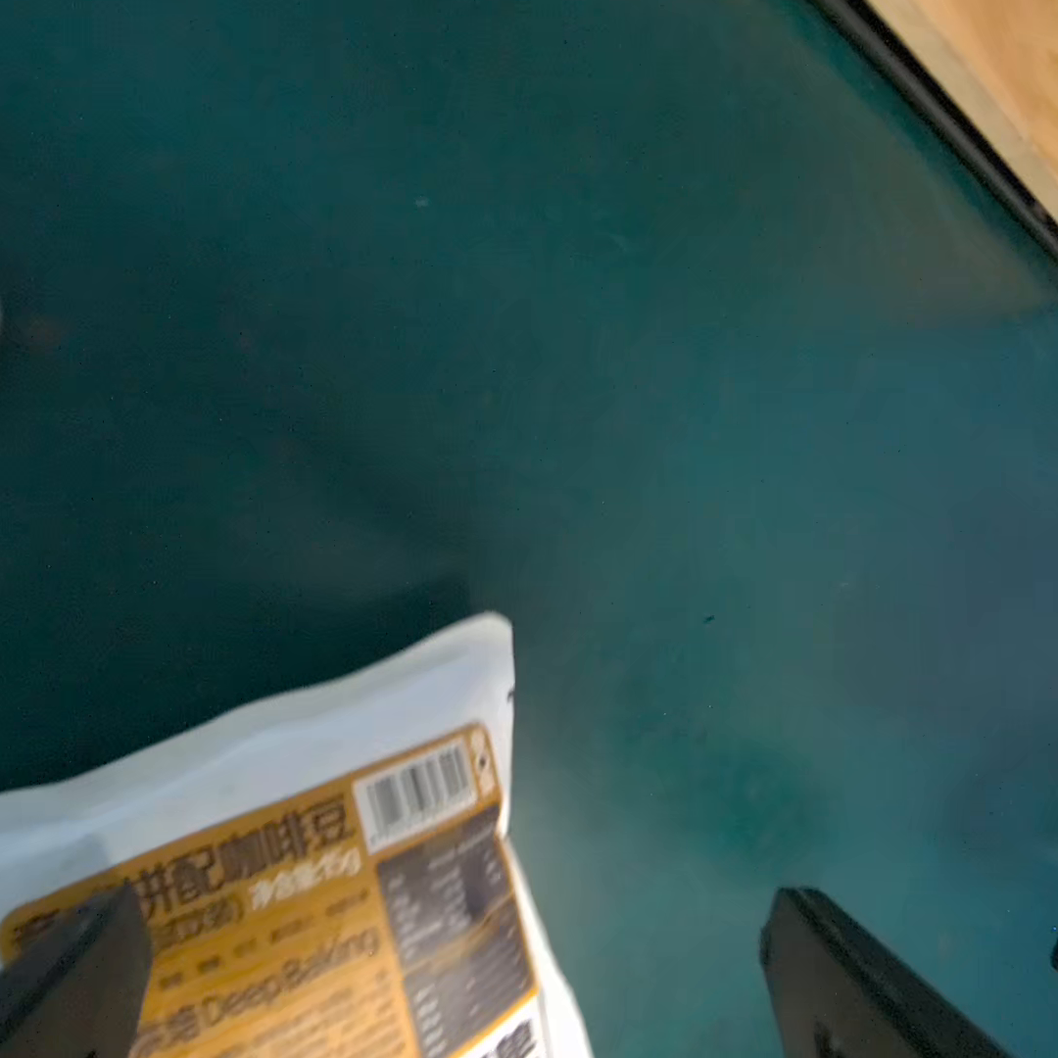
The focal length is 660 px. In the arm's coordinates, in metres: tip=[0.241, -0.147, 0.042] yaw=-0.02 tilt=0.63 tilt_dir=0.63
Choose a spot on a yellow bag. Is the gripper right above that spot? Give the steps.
Yellow bag: at (323, 908)
Going straight down, the gripper lands at: (400, 819)
Offset right in the picture ~ -0.014 m
Offset up in the picture ~ -0.010 m
Picture right, in the arm's axes = (cos(yaw), sin(yaw)) = (cos(-0.02), sin(-0.02)) = (1.000, -0.020)
Picture up, in the arm's axes = (-sin(yaw), cos(yaw)) = (0.020, 1.000)
Move = offset right * picture right + offset up * picture up = -0.014 * (1.000, -0.020) + (-0.010) * (0.020, 1.000) = (-0.014, -0.010) m
Target = tip + move = (0.241, -0.147) + (-0.014, -0.010) = (0.227, -0.157) m
Distance to move = sqrt((-0.014)**2 + (-0.010)**2) = 0.017 m
Lined up (within 0.02 m)? 0.017 < 0.02, so yes
